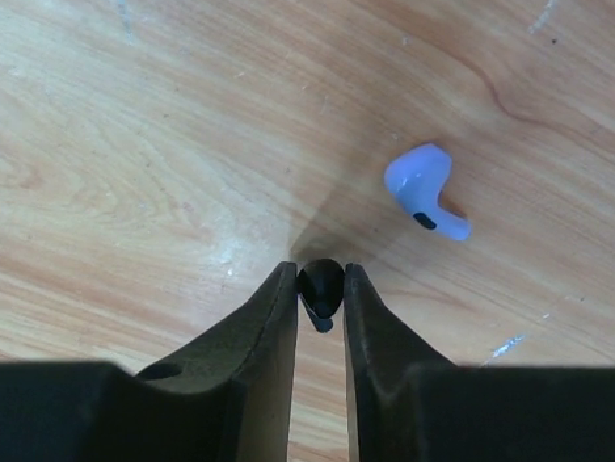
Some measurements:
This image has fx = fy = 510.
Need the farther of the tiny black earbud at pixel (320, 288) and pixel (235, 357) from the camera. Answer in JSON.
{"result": "tiny black earbud at pixel (320, 288)"}

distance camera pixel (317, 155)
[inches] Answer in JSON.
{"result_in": 5.1}

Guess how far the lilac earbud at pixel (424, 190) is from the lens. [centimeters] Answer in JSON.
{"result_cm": 11.8}

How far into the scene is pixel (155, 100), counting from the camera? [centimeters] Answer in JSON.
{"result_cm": 12.3}

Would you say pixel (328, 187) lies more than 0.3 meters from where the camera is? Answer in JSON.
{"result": false}

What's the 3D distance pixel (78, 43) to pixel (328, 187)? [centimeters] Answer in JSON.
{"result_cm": 6.7}

